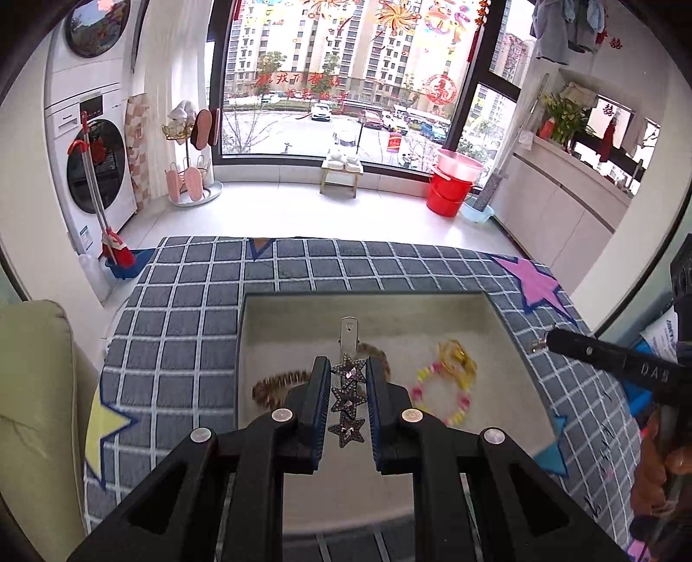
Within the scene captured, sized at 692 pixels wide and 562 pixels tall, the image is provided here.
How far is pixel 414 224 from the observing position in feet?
5.432

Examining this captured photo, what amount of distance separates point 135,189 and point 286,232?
3.543 feet

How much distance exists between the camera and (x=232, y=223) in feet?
4.351

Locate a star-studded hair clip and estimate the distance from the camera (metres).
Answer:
[347, 391], 0.116 metres

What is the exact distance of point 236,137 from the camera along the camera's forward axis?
1.546m

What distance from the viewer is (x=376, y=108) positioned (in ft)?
5.051

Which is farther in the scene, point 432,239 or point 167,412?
point 432,239

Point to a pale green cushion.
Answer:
(30, 411)

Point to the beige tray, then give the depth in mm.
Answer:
[324,497], 160 mm

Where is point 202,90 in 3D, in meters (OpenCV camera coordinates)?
(-0.922, -1.299, 1.113)

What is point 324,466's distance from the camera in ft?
0.582

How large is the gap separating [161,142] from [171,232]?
0.637 m

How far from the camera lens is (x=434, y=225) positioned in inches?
66.74

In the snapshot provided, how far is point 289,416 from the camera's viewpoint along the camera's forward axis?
7.5 cm

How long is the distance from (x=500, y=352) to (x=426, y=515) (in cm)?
29.7

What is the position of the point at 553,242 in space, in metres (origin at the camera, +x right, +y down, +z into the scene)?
(1.354, -0.355, 1.359)

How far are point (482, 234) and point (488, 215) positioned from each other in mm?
233

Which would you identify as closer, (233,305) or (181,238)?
(233,305)

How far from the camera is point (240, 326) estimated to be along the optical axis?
0.729 feet

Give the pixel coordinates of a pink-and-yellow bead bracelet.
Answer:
[441,400]

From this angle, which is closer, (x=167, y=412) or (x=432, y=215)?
(x=167, y=412)

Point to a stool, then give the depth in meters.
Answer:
[341, 169], 1.614 meters
